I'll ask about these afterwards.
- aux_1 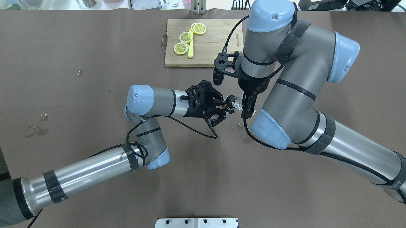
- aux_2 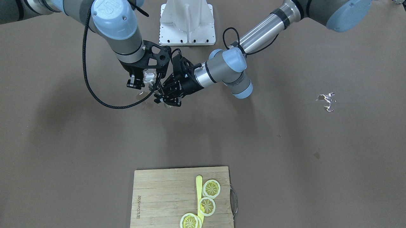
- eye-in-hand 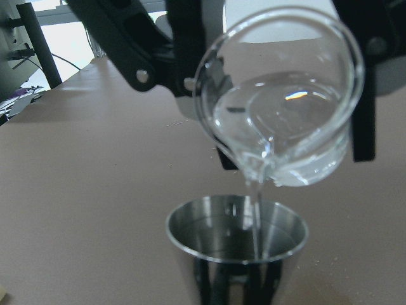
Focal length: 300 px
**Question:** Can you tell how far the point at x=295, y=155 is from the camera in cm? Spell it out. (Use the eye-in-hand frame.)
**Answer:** nine centimetres

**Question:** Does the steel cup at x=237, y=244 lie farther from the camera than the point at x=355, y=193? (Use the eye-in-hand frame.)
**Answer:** no

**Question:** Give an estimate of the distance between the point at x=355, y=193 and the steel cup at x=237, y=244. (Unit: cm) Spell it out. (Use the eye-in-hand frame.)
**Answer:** thirty-one centimetres

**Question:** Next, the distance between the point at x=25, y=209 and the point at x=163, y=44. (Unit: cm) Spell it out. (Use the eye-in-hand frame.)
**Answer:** forty-one centimetres

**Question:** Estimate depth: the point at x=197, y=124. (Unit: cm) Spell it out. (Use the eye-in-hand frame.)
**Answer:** fifty-eight centimetres

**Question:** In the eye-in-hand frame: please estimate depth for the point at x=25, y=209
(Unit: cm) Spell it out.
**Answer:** forty-one centimetres

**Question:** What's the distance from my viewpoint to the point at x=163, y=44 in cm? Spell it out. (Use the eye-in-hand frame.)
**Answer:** ten centimetres

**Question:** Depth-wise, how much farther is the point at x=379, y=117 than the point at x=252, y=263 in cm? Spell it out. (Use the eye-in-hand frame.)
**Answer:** forty-four centimetres

